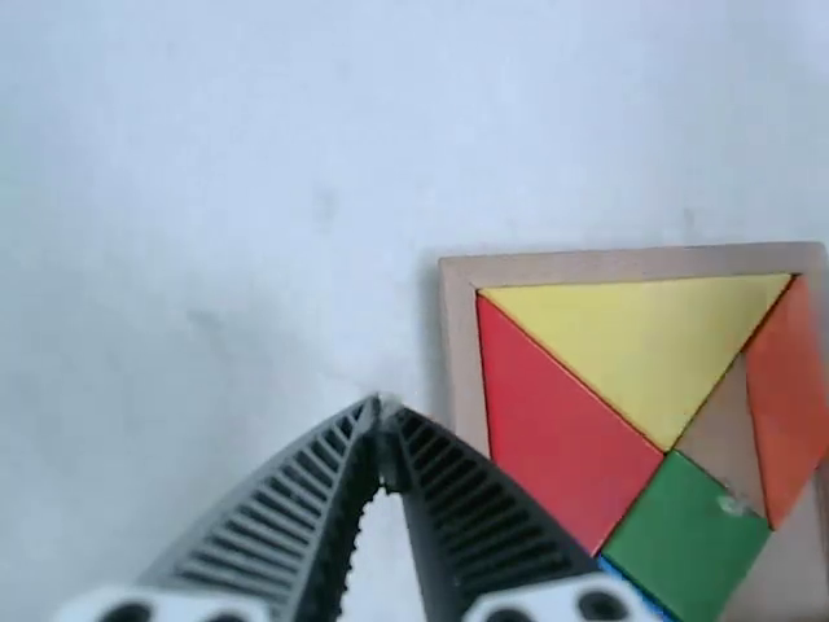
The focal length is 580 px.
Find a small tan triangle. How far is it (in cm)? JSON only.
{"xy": [718, 439], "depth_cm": 15.9}
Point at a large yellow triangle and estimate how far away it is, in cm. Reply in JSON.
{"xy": [652, 344], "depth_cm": 16.2}
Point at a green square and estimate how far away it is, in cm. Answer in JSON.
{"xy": [689, 550], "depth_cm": 15.4}
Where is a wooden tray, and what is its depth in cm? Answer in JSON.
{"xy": [786, 583], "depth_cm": 16.3}
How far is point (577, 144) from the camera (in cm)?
18.2
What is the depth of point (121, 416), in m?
0.16
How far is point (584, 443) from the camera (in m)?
0.16
